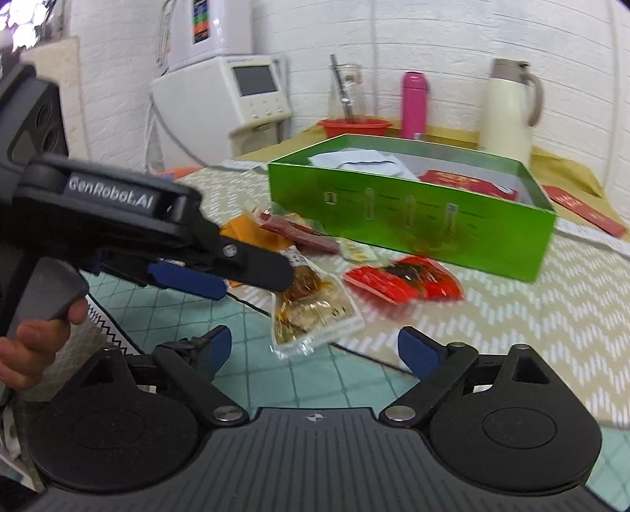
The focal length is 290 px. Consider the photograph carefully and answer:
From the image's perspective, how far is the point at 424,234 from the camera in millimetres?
241

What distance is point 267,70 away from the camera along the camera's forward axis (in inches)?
29.27

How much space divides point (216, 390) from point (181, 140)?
38.18 inches

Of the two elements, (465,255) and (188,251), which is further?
(465,255)

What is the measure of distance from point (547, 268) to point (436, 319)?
6.12 inches

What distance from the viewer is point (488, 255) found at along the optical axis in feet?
0.717

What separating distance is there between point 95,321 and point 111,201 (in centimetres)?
17.7

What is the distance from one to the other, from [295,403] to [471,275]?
17.8cm

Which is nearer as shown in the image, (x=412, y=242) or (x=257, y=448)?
(x=257, y=448)

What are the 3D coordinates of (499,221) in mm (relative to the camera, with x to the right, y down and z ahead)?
(145, -27, 200)

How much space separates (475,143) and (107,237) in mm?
756

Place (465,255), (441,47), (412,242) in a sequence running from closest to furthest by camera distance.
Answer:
(465,255), (412,242), (441,47)

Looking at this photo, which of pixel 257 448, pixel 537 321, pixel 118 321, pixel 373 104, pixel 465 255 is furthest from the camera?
pixel 373 104

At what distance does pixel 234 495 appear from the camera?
34mm

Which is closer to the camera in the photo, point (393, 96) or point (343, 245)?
point (343, 245)

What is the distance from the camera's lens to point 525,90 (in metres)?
0.416

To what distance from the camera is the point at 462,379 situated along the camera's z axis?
71 mm

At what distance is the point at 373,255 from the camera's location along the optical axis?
25.8cm

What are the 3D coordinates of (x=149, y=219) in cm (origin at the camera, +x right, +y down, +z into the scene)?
(-5.3, -1.2, 8.2)

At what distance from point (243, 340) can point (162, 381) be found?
11.0 centimetres

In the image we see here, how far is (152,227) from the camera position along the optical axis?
8.2cm

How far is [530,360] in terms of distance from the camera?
2.77 inches

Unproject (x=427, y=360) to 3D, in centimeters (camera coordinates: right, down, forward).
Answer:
(4.3, 4.0, 10.3)
